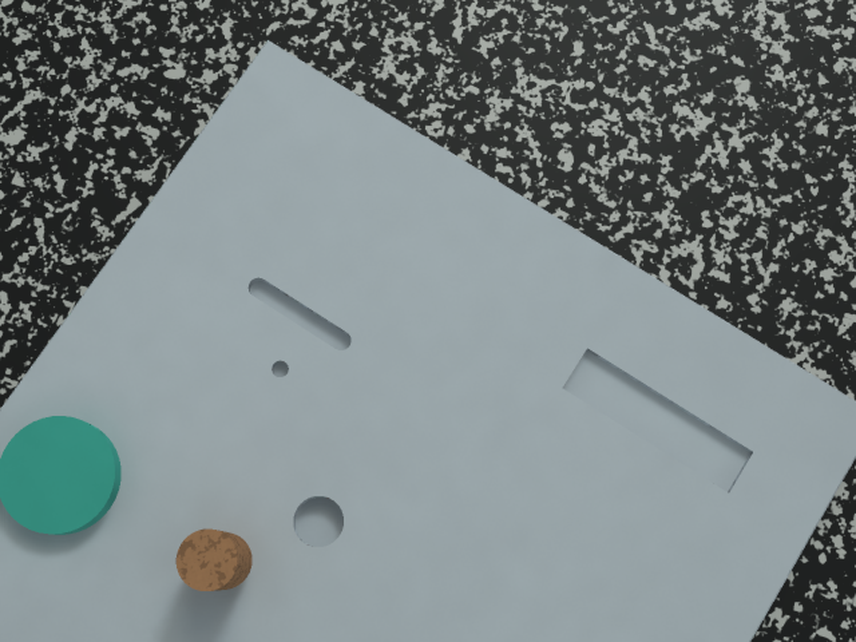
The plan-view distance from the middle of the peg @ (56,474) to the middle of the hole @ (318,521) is 7 centimetres.
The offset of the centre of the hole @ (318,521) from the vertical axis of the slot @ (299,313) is 6 centimetres.
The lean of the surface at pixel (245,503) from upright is 90 deg.
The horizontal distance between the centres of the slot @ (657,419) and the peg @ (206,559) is 12 centimetres.
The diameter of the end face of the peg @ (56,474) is 3 centimetres.
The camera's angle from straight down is 12 deg.
